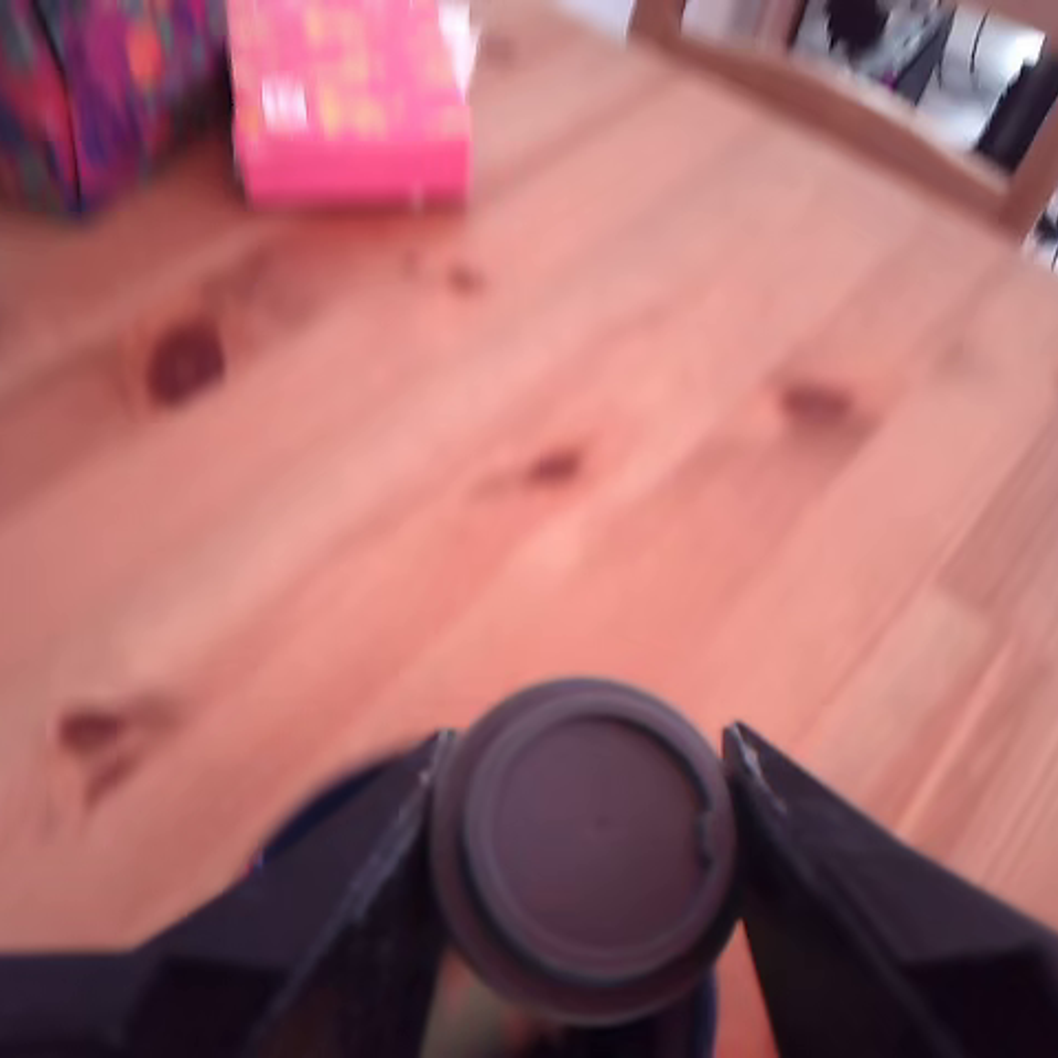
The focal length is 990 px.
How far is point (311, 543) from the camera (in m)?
0.316
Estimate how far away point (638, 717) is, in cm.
11.4
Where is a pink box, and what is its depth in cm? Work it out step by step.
Pixel: (351, 104)
Endpoints: (236, 101), (463, 101)
Size in the image = 463 − 236 = 227 px
True size ≈ 8.9 cm
Depth = focal length × true size ÷ size in the image = 990 × 8.9 ÷ 227 = 38.8 cm
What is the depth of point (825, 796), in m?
0.104
